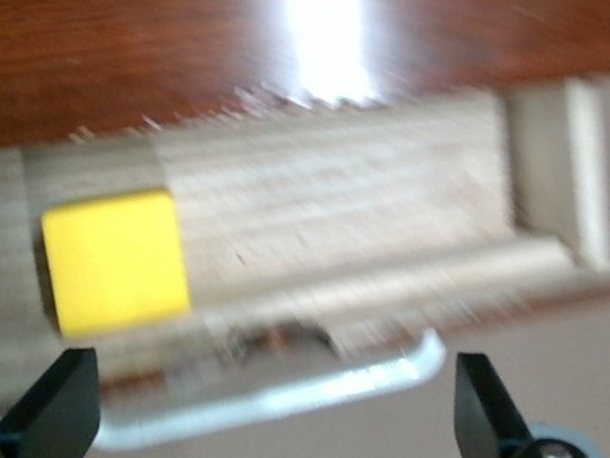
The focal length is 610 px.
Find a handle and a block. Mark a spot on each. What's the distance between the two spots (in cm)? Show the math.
Handle: at (272, 397), depth: about 26.9 cm
Block: at (117, 262), depth: about 24.0 cm
Offset across the image: about 8.8 cm
Depth offset = 26.9 - 24.0 = 2.9 cm
Total distance = sqrt(offset across the image^2 + depth offset^2) = sqrt(8.8^2 + 2.9^2) = 9.3 cm
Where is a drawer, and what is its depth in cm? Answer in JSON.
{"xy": [335, 191], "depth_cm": 30.9}
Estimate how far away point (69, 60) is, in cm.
19.7
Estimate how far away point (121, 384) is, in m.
0.220
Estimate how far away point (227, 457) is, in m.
0.413
